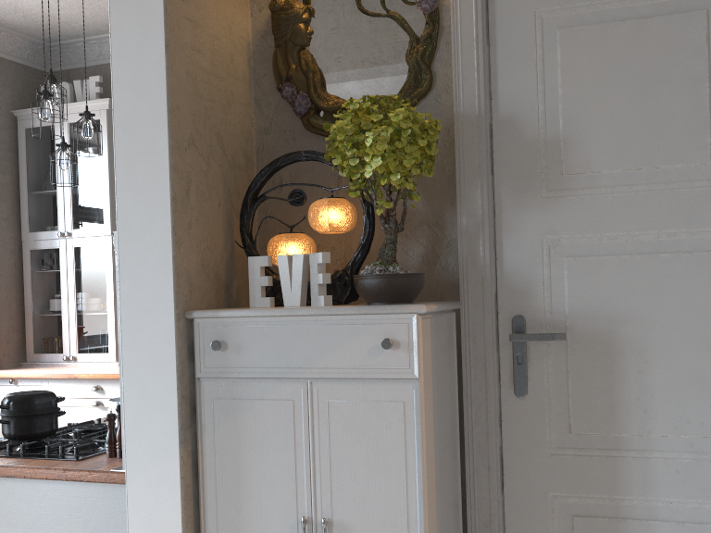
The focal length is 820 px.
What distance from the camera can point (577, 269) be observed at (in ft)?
7.24

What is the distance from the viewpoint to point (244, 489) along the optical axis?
2121 mm

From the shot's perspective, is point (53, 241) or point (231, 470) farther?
point (53, 241)

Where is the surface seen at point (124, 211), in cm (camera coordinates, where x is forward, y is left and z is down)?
(221, 62, -15)

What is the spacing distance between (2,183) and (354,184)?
4658 mm

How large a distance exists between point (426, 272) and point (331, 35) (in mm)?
772

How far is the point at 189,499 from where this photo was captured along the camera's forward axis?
7.09ft

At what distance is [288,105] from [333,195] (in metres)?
0.32

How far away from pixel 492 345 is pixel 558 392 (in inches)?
8.6

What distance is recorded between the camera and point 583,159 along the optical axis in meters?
2.21

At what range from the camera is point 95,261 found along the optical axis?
596 cm

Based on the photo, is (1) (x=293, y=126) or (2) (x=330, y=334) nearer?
(2) (x=330, y=334)

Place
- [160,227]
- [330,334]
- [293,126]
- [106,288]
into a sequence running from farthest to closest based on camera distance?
[106,288] → [293,126] → [160,227] → [330,334]

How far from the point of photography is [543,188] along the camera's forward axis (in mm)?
2243

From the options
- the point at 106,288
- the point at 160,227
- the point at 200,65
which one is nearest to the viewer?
the point at 160,227

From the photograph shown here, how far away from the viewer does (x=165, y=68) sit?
2.17m

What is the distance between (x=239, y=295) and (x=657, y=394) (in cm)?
122

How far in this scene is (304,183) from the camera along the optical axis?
92.5 inches

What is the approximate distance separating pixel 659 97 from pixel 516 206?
0.46 meters

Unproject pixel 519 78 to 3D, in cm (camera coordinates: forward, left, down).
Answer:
(227, -45, -52)

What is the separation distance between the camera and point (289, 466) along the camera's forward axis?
6.81ft

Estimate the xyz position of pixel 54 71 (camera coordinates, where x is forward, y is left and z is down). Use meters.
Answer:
(6.60, 2.38, -1.54)

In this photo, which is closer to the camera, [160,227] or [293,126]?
[160,227]
